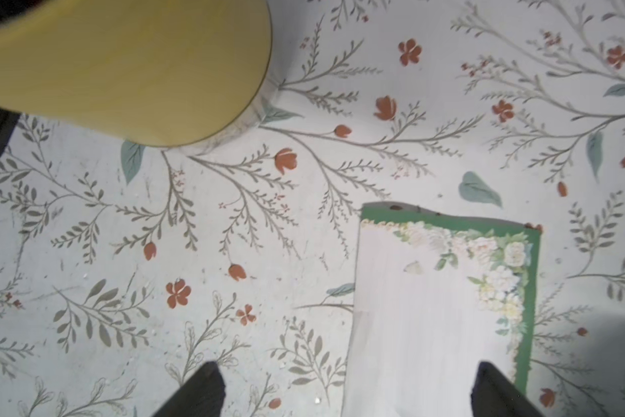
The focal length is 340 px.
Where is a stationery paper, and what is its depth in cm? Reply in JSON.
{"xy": [444, 301], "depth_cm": 22.0}
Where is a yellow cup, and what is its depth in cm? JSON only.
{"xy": [137, 57], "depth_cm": 9.2}
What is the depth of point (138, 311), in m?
0.21
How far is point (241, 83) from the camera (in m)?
0.15
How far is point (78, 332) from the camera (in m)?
0.21
